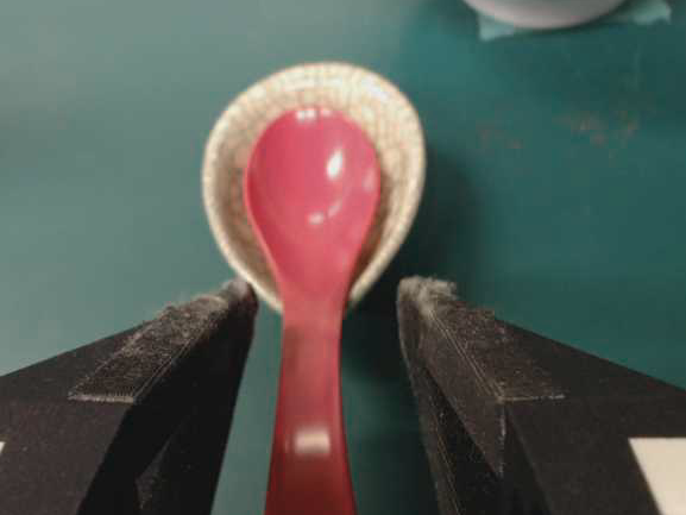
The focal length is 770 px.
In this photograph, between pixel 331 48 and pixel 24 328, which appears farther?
pixel 331 48

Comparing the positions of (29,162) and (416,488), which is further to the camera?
(29,162)

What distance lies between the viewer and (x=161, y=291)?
232mm

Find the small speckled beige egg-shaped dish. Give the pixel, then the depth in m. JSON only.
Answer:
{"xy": [230, 155], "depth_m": 0.230}

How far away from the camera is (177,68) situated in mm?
295

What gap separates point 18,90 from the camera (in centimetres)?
29.9

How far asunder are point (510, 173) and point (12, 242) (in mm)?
162

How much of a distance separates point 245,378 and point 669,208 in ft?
0.44

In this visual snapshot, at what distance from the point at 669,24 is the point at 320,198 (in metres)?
0.15

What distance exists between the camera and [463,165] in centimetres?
24.8

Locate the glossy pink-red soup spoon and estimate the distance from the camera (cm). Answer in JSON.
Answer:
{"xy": [310, 274], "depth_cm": 19.8}

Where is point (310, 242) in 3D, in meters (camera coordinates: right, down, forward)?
(-0.009, -0.004, 0.211)

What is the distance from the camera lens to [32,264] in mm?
245

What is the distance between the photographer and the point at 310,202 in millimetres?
222

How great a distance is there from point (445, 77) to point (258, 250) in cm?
10.2

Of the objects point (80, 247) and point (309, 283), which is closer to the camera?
point (309, 283)

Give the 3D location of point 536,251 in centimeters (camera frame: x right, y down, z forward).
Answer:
(5.6, -0.2, 22.5)

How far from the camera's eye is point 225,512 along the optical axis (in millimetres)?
189

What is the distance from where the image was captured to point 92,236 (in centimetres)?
24.9
